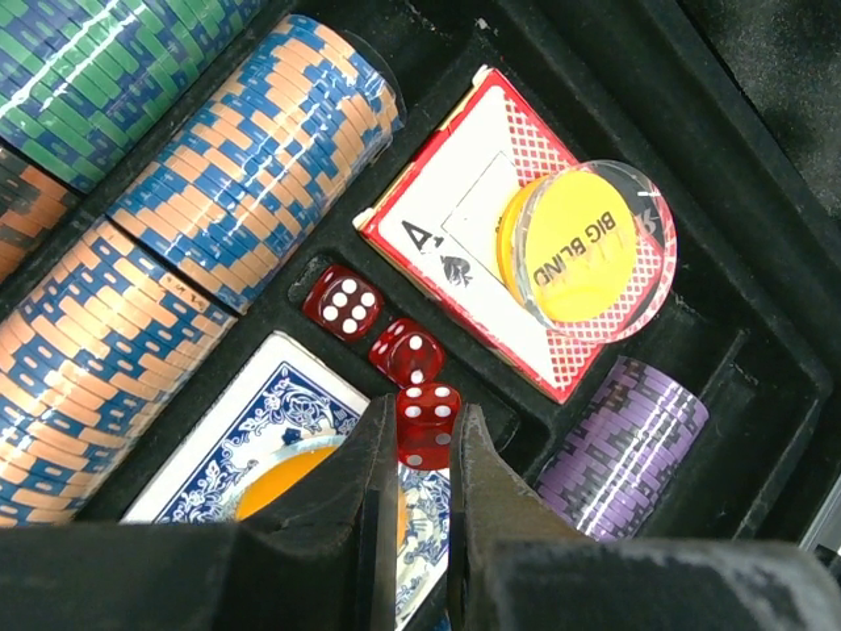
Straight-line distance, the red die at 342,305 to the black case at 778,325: 0.16 meters.
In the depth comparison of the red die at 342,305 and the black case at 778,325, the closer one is the red die.
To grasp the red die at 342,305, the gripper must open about 0.02 meters.
